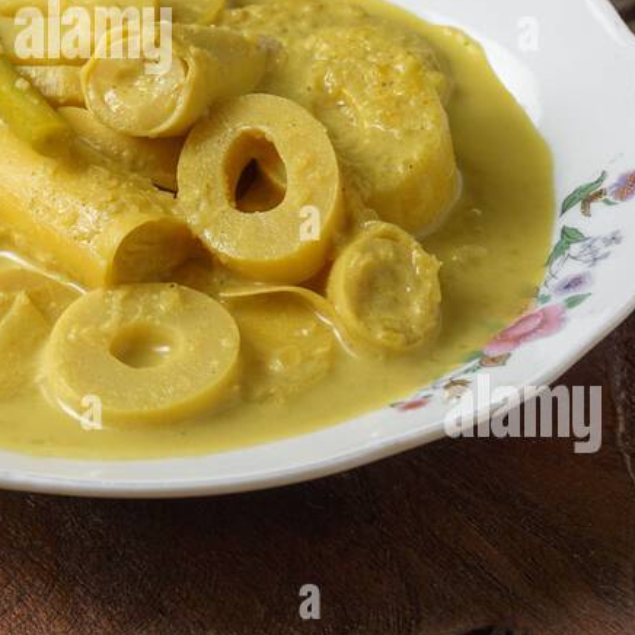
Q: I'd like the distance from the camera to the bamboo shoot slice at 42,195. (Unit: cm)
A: 61 centimetres
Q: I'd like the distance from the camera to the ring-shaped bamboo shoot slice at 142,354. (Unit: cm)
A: 59 centimetres
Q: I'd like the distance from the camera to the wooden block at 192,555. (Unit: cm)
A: 60 centimetres
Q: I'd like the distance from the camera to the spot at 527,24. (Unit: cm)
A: 67 centimetres
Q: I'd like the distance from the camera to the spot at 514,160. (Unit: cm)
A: 64 centimetres
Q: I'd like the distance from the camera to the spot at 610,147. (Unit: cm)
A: 63 centimetres
